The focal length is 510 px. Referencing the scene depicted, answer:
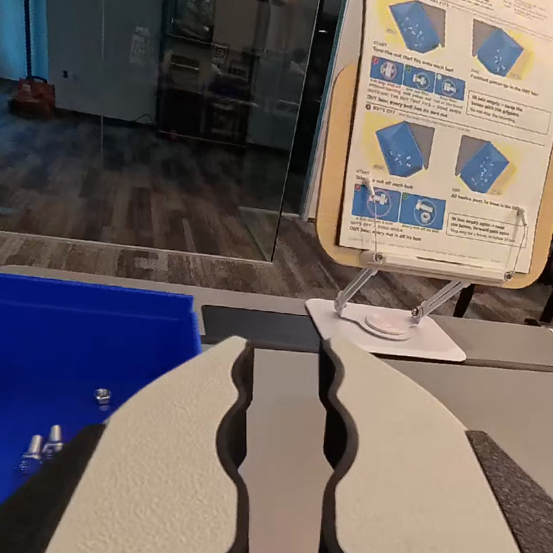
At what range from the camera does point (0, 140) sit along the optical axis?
16.483ft

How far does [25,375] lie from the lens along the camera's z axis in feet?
1.597

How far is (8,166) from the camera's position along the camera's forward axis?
166.82 inches

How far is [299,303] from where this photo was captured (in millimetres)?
817

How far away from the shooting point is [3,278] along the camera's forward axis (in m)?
0.459

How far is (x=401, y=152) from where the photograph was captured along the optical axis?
0.652m
